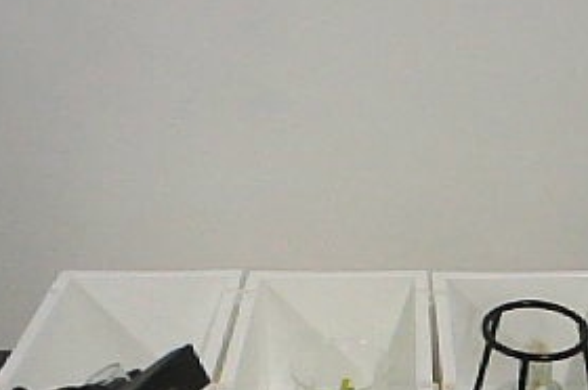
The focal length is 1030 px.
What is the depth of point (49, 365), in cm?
81.3
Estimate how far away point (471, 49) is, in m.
0.871
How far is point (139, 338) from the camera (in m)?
0.901
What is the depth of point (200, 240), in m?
0.939
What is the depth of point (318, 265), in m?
0.947
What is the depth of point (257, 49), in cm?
86.6
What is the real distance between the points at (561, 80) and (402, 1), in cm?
15.1
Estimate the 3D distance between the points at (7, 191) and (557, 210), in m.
0.493
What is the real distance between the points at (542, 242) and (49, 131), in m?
0.447
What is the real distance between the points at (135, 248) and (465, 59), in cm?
34.3
